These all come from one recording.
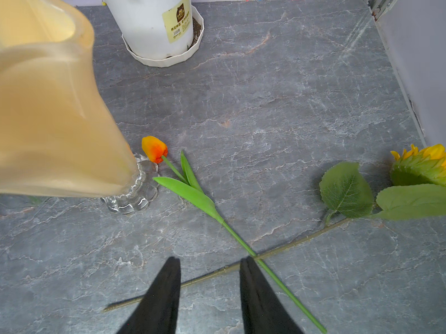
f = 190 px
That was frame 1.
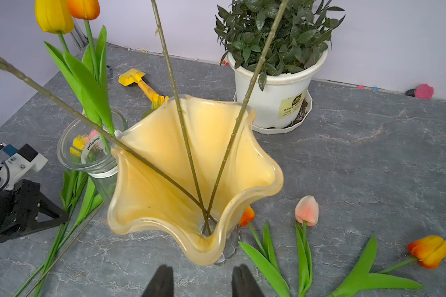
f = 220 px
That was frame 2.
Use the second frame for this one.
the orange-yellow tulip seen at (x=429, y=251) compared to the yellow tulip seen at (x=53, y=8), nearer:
The yellow tulip
